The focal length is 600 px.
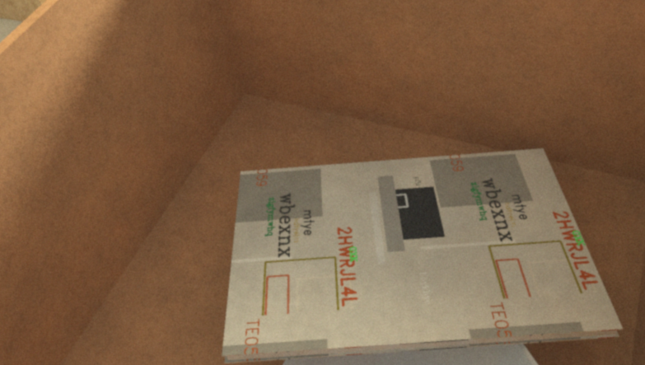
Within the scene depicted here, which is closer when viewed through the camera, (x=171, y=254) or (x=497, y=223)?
(x=497, y=223)

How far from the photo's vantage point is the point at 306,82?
0.57m

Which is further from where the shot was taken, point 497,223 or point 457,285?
point 497,223

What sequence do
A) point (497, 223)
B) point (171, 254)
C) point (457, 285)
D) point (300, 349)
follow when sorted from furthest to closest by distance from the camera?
point (171, 254), point (497, 223), point (457, 285), point (300, 349)

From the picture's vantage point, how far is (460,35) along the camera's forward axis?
0.46m

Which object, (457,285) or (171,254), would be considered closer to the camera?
(457,285)

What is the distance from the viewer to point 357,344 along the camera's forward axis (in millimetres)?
374

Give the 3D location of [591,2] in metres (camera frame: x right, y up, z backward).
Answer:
(0.179, 0.120, -0.401)

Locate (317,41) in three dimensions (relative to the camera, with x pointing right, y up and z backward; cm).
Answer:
(-0.4, 12.3, -52.6)

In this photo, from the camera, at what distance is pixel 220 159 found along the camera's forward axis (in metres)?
0.57

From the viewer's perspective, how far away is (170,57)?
490mm

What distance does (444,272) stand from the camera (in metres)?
0.41

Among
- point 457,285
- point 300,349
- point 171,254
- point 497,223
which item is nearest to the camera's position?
point 300,349

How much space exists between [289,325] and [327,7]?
0.26 meters

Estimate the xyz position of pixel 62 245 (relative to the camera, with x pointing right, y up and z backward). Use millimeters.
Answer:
(-184, -45, -427)

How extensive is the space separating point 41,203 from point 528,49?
1.180 feet

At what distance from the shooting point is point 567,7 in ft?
1.34

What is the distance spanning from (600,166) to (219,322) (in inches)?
13.33

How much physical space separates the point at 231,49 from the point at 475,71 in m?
0.23

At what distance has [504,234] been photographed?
42.7 cm

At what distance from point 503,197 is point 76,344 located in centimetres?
34.5

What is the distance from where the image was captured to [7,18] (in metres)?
2.04

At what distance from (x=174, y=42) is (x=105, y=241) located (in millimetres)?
168
